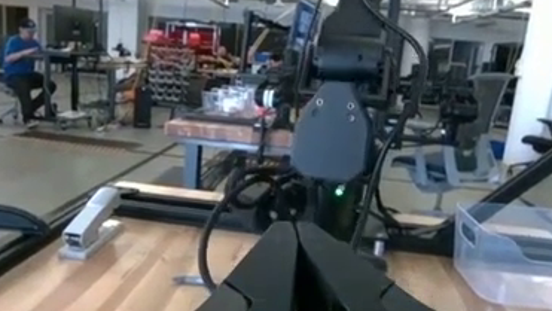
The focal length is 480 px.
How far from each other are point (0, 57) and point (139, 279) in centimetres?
538.5

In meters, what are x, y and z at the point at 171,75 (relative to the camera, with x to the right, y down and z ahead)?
(-1.100, -0.844, 5.051)

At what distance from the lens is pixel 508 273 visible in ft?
1.77

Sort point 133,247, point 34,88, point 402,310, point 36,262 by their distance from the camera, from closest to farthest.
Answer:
point 402,310, point 36,262, point 133,247, point 34,88

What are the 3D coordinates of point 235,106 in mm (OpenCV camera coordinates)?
(-170, -204, 2015)

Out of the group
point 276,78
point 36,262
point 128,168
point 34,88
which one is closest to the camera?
point 36,262

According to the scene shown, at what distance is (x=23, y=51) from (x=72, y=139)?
40.30 inches

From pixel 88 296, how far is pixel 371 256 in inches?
14.19

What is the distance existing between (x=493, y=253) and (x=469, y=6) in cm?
472.1

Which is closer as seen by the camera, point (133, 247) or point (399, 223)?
point (133, 247)

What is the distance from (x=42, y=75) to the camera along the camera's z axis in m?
4.99

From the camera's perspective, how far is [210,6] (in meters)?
5.13

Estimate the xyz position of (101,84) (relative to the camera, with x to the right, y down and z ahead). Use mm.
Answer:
(-1974, -808, 5392)

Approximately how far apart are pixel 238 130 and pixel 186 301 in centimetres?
127.1

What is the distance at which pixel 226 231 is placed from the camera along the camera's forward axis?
0.69m

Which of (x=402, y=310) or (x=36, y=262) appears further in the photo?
(x=36, y=262)

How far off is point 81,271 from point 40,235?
3.54 inches

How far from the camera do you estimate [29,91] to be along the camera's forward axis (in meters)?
4.99

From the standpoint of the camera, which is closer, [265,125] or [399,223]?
[399,223]

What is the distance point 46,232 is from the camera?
584mm

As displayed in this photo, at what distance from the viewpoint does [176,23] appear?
202.38 inches

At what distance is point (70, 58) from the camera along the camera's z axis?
4.99 metres

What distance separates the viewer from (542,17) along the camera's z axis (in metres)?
3.98
